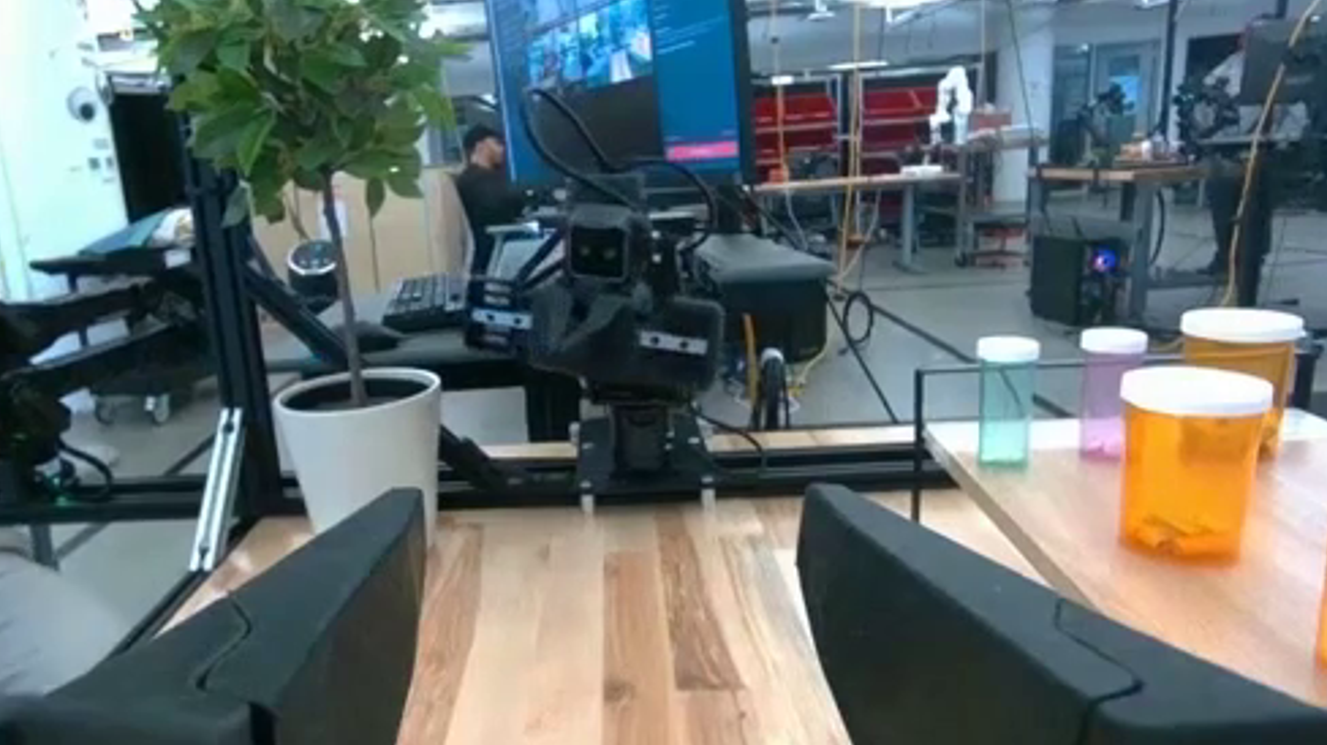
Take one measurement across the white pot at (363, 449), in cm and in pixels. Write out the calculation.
Physical span ≈ 11.1 cm
Opposite edges: (292, 455), (436, 455)
Span in pixels = 436 − 292 = 144 px
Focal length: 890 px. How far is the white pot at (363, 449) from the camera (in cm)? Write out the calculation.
Distance from the camera = focal length × physical span / span in pixels = 890 × 11.1 / 144 = 68.6 cm
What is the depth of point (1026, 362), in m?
0.412
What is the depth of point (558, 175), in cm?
142.0
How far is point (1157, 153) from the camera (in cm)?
434.2
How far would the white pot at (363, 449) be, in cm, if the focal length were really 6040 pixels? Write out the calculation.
Distance from the camera = focal length × physical span / span in pixels = 6040 × 11.1 / 144 = 465.6 cm
